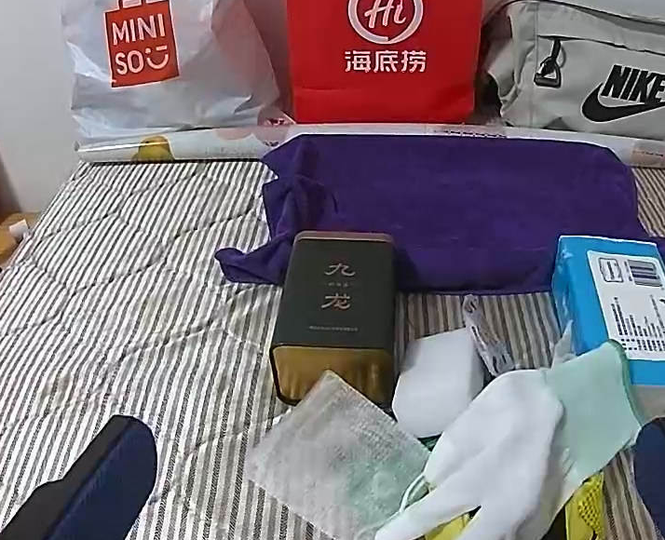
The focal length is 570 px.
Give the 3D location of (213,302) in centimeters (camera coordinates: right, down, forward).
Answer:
(-10.1, 2.7, 47.8)

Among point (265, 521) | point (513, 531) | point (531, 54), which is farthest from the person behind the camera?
point (531, 54)

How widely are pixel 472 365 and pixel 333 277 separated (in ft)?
0.374

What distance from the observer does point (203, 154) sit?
25.21 inches

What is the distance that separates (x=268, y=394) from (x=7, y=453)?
20.6 centimetres

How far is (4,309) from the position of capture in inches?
18.60

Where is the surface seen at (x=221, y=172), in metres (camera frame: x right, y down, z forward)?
(-0.127, -0.109, 0.635)

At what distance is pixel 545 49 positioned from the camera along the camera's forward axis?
0.624 metres

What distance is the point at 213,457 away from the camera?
1.189 ft

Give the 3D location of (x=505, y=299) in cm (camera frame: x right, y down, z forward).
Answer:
(14.6, 2.5, 46.9)

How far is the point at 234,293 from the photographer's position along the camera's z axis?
486mm

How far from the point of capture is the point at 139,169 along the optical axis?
64.7cm

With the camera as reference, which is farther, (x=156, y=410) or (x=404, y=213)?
(x=404, y=213)

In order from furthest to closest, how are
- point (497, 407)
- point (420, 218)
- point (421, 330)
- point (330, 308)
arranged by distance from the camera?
point (420, 218)
point (421, 330)
point (330, 308)
point (497, 407)

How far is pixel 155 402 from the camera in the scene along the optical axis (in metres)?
0.397

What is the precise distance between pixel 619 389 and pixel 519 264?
16.9cm

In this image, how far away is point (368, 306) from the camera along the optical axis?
377 millimetres

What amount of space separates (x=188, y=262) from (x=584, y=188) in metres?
0.410

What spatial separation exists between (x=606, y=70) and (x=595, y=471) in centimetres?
50.7

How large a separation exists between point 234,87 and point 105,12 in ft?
0.582

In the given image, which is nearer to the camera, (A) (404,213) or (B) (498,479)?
(B) (498,479)

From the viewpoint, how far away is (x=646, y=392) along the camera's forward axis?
0.321m

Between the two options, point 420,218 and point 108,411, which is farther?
point 420,218
